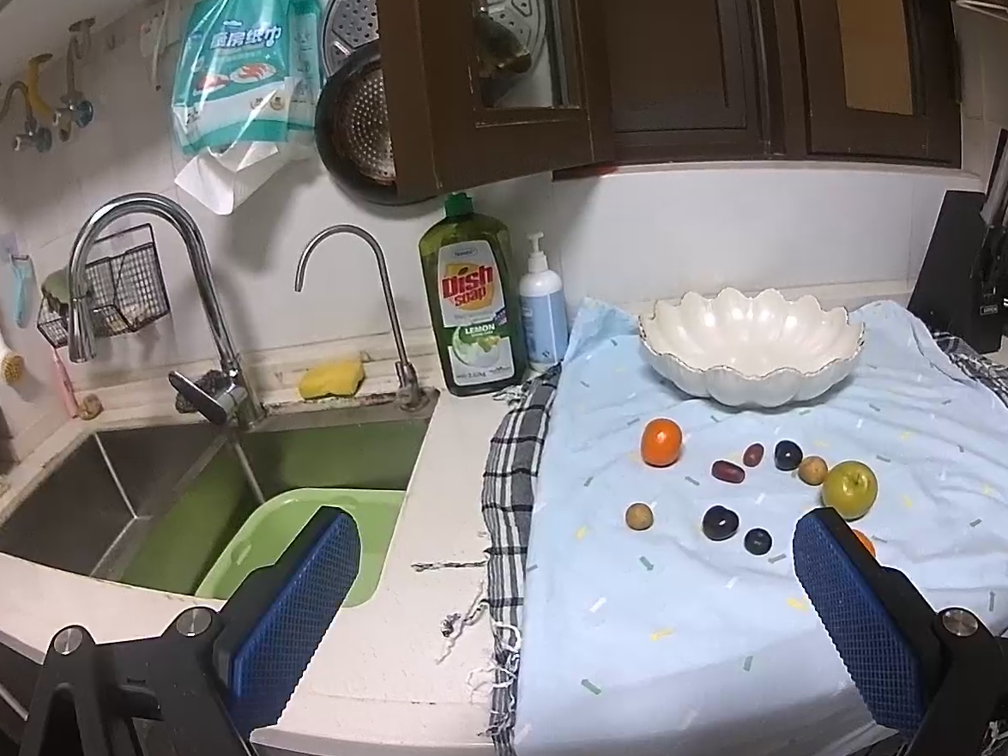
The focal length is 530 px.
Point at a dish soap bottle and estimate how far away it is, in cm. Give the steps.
Position in the image: (475, 309)
Endpoints: (429, 300), (515, 284)
Span in pixels = √((515 - 429)² + (300 - 284)²) = 87 px
Actual span ≈ 10.7 cm
Distance = focal length × actual span / span in pixels = 530 × 10.7 / 87 = 65.2 cm
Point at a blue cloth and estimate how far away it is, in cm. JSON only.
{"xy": [679, 665], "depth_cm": 28.8}
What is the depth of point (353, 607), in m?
0.35
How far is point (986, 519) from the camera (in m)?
0.34
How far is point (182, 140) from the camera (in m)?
0.53
